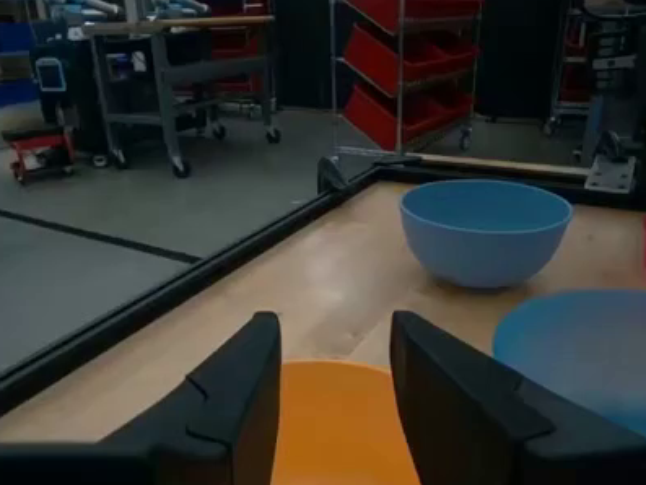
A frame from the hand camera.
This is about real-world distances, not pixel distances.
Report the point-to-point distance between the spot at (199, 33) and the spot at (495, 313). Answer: My estimate is 3.45 m.
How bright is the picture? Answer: It is fairly dim, especially in the background.
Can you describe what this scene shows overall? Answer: A dark two-fingered gripper reaches over a tabletop with a dark raised edge, where there is a round orange item, a blue bowl and another rounded blue item. Behind the table is a workshop-like room with a wheeled workbench and a wire rack holding red bins.
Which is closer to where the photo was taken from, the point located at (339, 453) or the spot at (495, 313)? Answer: The point located at (339, 453) is closer to the camera.
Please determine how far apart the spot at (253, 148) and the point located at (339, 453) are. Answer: roughly 3.41 m
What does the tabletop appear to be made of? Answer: Light-coloured wood
